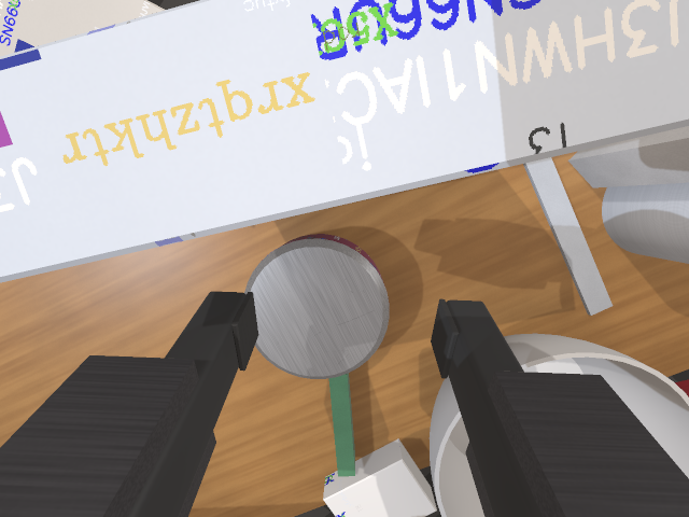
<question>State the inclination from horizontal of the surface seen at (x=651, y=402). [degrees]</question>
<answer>78°</answer>
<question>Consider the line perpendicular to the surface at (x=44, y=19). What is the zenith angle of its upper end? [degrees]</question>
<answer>0°</answer>
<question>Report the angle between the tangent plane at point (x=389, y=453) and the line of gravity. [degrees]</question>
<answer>0°</answer>
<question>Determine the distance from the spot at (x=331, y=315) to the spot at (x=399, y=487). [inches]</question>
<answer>5.3 inches</answer>
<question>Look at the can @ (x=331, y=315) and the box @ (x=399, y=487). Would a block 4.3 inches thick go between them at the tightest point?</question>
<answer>no</answer>
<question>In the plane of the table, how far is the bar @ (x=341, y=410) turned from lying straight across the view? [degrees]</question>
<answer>86°</answer>
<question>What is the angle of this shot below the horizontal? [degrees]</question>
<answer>80°</answer>
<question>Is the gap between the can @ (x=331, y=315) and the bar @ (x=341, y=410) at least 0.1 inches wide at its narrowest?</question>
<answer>yes</answer>
